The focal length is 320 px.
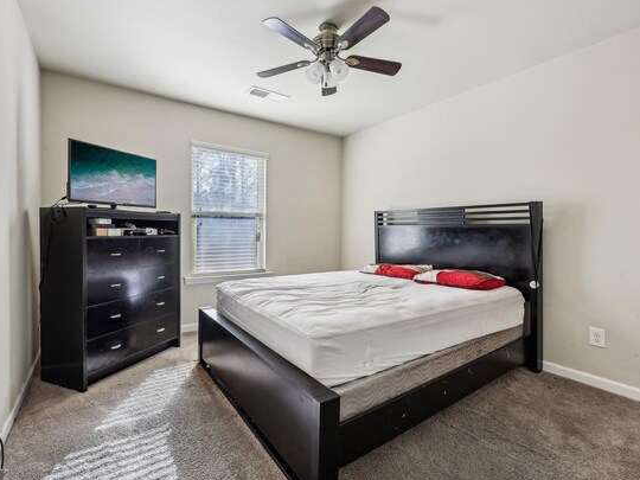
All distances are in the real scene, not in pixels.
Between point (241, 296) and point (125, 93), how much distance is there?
2495 millimetres

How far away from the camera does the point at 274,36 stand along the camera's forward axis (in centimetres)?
231

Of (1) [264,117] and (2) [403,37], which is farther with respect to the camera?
(1) [264,117]

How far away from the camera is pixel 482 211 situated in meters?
3.00

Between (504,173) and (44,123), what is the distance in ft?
13.6

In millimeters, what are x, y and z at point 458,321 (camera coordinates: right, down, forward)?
(858, 513, 2016)

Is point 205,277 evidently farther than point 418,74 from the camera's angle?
Yes

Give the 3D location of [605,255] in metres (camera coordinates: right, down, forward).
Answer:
(2.10, 0.12, 2.44)

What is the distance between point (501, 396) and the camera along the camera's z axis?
222cm

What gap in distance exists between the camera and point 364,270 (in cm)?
358

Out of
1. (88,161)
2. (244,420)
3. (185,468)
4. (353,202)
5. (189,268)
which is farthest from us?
(353,202)

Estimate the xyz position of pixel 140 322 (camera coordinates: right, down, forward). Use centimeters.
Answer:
(-151, 70, 260)

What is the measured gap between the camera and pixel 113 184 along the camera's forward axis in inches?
99.1

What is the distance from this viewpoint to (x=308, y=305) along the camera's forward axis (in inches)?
75.1

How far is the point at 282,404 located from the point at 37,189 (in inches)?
107

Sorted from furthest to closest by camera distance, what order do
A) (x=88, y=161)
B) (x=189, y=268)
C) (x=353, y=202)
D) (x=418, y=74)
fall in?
(x=353, y=202), (x=189, y=268), (x=418, y=74), (x=88, y=161)

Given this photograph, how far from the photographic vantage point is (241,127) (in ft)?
12.6

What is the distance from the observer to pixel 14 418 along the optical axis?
178 centimetres

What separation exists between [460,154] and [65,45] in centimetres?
358

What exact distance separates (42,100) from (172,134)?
42.7 inches

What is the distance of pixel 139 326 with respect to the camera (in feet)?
8.50

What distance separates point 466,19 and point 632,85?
4.20ft
